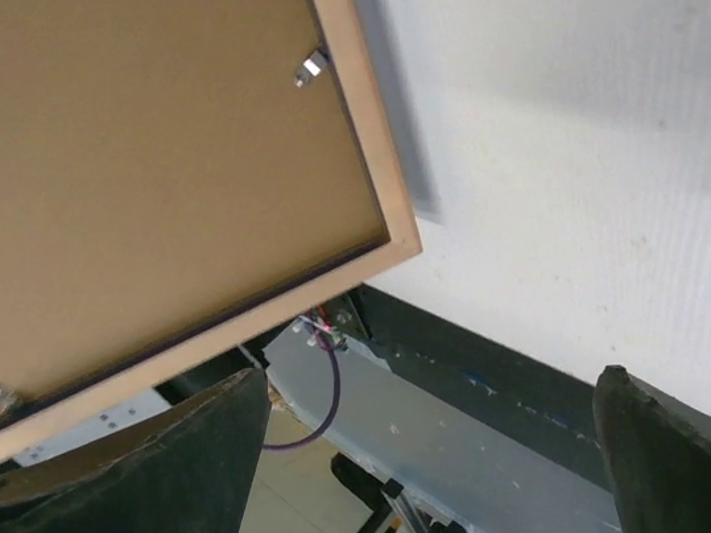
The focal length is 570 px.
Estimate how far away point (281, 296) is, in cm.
26.3
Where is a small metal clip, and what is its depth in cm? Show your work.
Location: (314, 63)
Opposite edges: (294, 84), (324, 54)
Size in pixels = sqrt((324 - 294)^2 + (84 - 54)^2) = 42 px
Real size: about 1.8 cm
Depth = focal length * real size / size in pixels = 570 * 1.8 / 42 = 24.4 cm
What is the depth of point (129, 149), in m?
0.222
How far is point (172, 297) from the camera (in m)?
0.250
